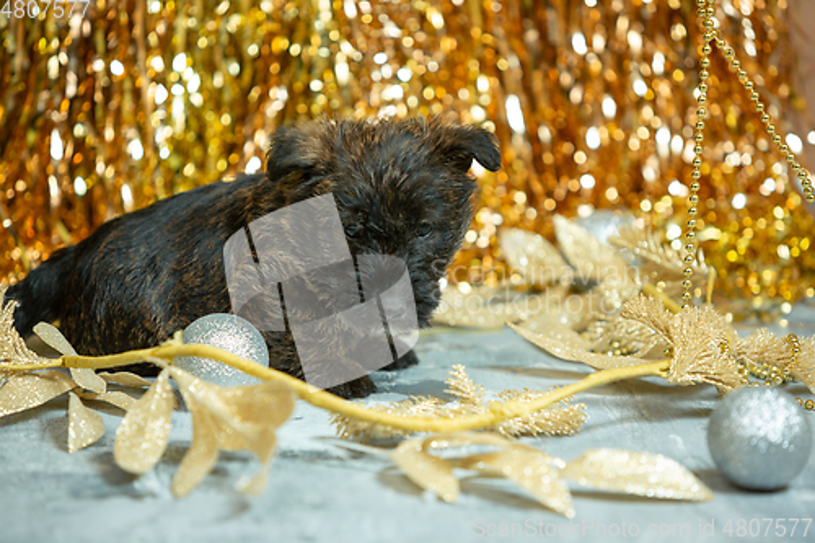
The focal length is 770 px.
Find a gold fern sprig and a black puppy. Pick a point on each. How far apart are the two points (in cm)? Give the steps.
Gold fern sprig: pixel (468, 405), depth ≈ 45.9 cm
Black puppy: pixel (199, 222), depth ≈ 59.1 cm
Difference across the image ≈ 22.8 cm
Depth difference = 59.1 − 45.9 = 13.2 cm
Straight-line distance = √(difference across the image² + depth difference²) = √(22.8² + 13.2²) = 26.3 cm
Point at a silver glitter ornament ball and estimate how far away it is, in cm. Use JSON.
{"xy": [227, 341], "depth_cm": 47.6}
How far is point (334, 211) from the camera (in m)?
0.52
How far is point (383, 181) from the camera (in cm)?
51.9
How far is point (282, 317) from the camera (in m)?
0.55
